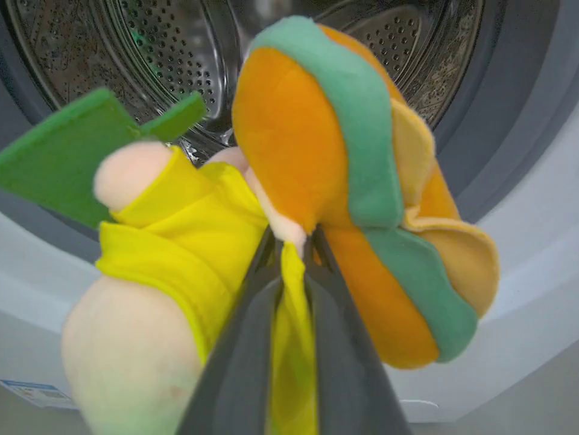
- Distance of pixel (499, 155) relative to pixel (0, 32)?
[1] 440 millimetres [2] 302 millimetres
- [2]
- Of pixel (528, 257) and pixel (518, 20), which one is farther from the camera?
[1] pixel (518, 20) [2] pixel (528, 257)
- [2]
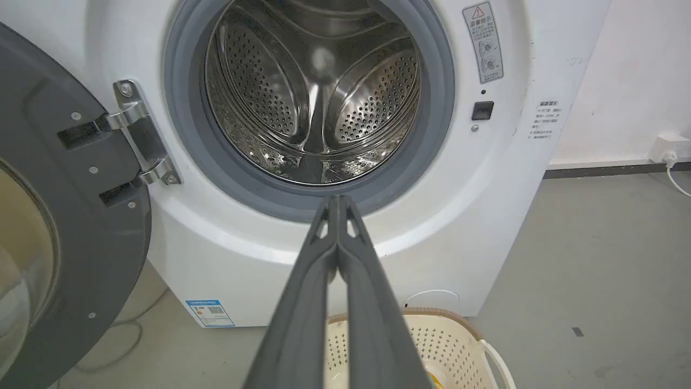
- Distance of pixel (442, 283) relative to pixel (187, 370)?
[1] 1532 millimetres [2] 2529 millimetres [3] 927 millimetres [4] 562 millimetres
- [4]
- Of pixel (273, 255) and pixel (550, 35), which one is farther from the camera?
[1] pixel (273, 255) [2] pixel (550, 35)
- [1]
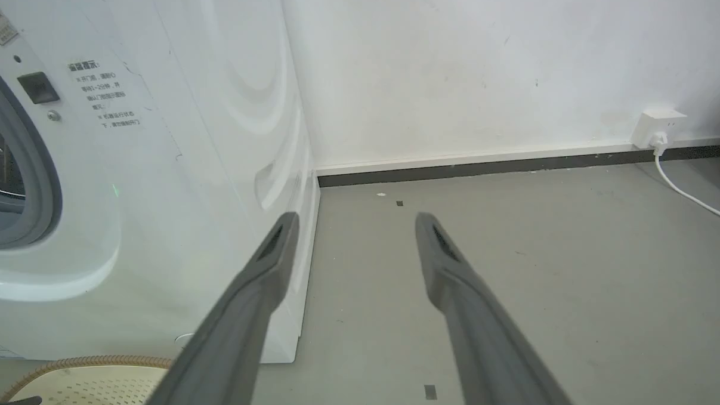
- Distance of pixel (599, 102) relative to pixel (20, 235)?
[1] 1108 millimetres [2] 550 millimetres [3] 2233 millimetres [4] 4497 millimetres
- [1]
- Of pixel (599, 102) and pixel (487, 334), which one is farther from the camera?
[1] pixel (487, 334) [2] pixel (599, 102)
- [2]
